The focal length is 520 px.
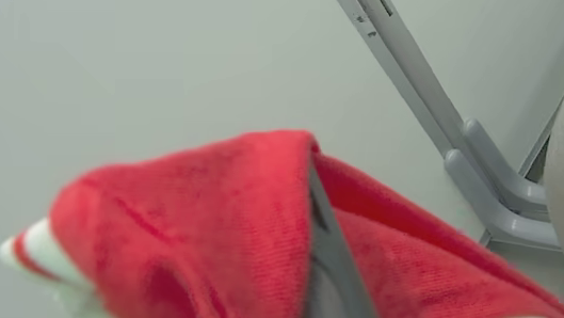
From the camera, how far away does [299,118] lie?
2.187 ft

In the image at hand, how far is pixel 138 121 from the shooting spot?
569 mm

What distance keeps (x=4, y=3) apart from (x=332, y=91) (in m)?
0.41

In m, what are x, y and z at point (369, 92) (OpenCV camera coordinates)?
(0.123, -0.094, 0.749)

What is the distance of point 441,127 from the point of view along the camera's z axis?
80.9 centimetres

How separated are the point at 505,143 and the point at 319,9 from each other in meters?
0.42

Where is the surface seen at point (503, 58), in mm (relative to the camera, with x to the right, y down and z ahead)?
(371, -169, 898)

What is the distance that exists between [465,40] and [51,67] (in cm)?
62.3

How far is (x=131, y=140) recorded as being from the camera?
566 mm

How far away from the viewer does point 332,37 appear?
2.347ft

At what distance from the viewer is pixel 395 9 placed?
0.77 m

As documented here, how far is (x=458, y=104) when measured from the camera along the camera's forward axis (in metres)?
0.83

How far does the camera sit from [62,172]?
525 millimetres

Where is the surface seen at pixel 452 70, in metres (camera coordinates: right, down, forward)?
(0.264, -0.136, 0.830)

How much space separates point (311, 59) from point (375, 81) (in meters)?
0.11

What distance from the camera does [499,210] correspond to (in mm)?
851

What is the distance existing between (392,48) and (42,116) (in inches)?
19.15

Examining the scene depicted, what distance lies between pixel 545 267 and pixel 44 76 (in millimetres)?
727
